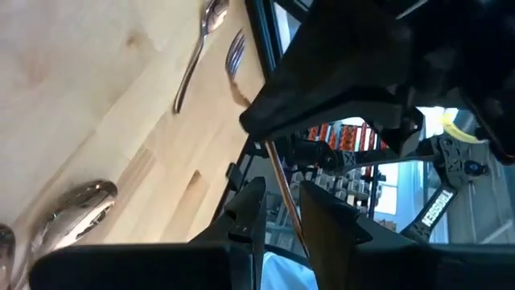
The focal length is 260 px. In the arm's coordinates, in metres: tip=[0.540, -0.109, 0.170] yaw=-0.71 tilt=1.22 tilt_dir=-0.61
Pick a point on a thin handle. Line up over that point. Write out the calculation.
Thin handle: pixel (194, 60)
Going straight down, the gripper lands at: (37, 155)
Error right in the image ≈ 0.169 m
Error up in the image ≈ 0.067 m
Image right, in the arm's axes = (cos(yaw), sin(yaw)) = (cos(-0.71), sin(-0.71)) = (0.758, -0.652)
Image up, in the arm's axes = (-sin(yaw), cos(yaw)) = (0.652, 0.758)
Move = error right × image right + error up × image up = 0.169 × (0.758, -0.652) + 0.067 × (0.652, 0.758) = (0.172, -0.059) m
Target = tip + move = (0.540, -0.109) + (0.172, -0.059) = (0.712, -0.168) m
Distance to move = √(0.172² + (-0.059)²) = 0.182 m
Lined up already (within 0.02 m)? 0.182 ≥ 0.02, so no
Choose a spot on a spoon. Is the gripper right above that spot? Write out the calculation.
Spoon: pixel (217, 12)
Going straight down, the gripper lands at: (37, 155)
Error right in the image ≈ 0.206 m
Error up in the image ≈ 0.124 m
Image right, in the arm's axes = (cos(yaw), sin(yaw)) = (cos(-0.71), sin(-0.71)) = (0.758, -0.652)
Image up, in the arm's axes = (-sin(yaw), cos(yaw)) = (0.652, 0.758)
Move = error right × image right + error up × image up = 0.206 × (0.758, -0.652) + 0.124 × (0.652, 0.758) = (0.237, -0.040) m
Target = tip + move = (0.540, -0.109) + (0.237, -0.040) = (0.777, -0.149) m
Distance to move = √(0.237² + (-0.040)²) = 0.240 m
Lined up (within 0.02 m)? 0.240 ≥ 0.02, so no
